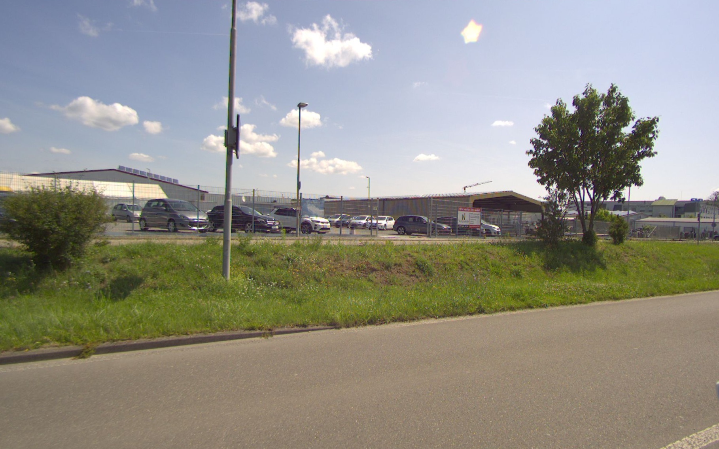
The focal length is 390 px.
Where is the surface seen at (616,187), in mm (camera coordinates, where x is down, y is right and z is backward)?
(-1389, 10171, -15512)

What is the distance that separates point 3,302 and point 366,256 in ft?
23.1

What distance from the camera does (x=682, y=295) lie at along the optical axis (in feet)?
30.4

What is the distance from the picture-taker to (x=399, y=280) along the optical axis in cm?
977

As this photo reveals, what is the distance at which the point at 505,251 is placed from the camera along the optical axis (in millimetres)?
12978

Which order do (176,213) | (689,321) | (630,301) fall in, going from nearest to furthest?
(689,321), (630,301), (176,213)

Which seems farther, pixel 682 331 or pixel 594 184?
pixel 594 184

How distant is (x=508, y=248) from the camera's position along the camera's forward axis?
13.3 m

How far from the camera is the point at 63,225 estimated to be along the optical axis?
5861 mm

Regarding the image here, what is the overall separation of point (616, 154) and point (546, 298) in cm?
1039

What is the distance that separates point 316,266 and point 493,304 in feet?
12.8

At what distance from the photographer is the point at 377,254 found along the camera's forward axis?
34.1ft

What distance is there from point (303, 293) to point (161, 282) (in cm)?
250

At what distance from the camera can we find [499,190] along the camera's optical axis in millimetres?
45318

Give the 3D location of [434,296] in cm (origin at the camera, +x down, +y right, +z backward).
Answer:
(126, 136, -707)

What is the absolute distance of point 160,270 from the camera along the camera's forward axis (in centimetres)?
710

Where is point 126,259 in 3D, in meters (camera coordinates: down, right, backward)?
(0.62, -4.30, -7.15)

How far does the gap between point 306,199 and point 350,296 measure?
13204 mm

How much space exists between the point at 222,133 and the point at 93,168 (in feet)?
214

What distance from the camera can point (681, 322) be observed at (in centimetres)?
653

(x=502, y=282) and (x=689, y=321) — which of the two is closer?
(x=689, y=321)

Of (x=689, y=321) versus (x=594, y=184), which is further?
(x=594, y=184)

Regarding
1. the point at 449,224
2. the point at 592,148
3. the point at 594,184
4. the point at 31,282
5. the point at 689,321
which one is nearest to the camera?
the point at 31,282
